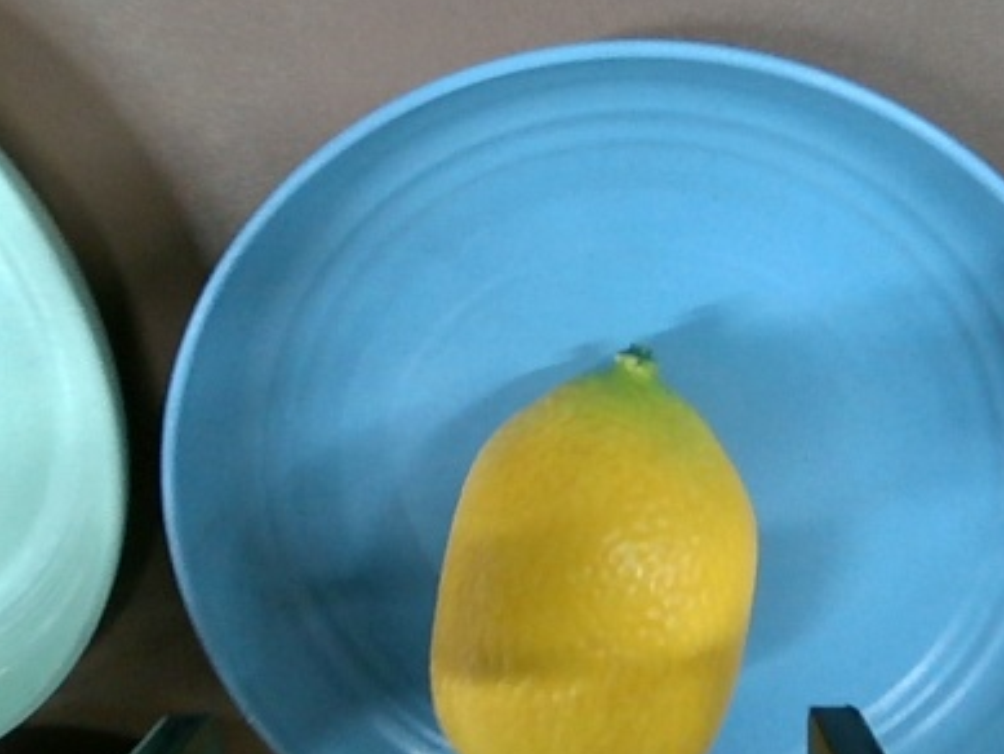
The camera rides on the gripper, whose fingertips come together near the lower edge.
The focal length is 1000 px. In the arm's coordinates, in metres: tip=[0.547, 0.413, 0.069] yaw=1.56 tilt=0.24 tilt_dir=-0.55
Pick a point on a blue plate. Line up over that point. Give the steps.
Blue plate: at (912, 383)
Spot straight below the gripper: (518, 717)
Error right in the image: about 0.072 m
Error up in the image: about 0.041 m
Image right, in the arm's axes = (cos(yaw), sin(yaw)) = (cos(1.56), sin(1.56)) = (0.011, 1.000)
Image up, in the arm's axes = (-sin(yaw), cos(yaw)) = (-1.000, 0.011)
Move = error right * image right + error up * image up = 0.072 * (0.011, 1.000) + 0.041 * (-1.000, 0.011) = (-0.040, 0.072) m
New position = tip + move = (0.547, 0.413) + (-0.040, 0.072) = (0.507, 0.485) m
Length of the move = sqrt((-0.040)^2 + 0.072^2) = 0.082 m
Already lined up (within 0.02 m)? 0.082 >= 0.02, so no
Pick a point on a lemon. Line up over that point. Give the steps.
Lemon: at (594, 590)
Spot straight below the gripper: (518, 717)
Error right in the image: about 0.013 m
Error up in the image: about 0.021 m
Image right, in the arm's axes = (cos(yaw), sin(yaw)) = (cos(1.56), sin(1.56)) = (0.011, 1.000)
Image up, in the arm's axes = (-sin(yaw), cos(yaw)) = (-1.000, 0.011)
Move = error right * image right + error up * image up = 0.013 * (0.011, 1.000) + 0.021 * (-1.000, 0.011) = (-0.021, 0.013) m
New position = tip + move = (0.547, 0.413) + (-0.021, 0.013) = (0.526, 0.426) m
Length of the move = sqrt((-0.021)^2 + 0.013^2) = 0.025 m
Already lined up (within 0.02 m)? 0.025 >= 0.02, so no
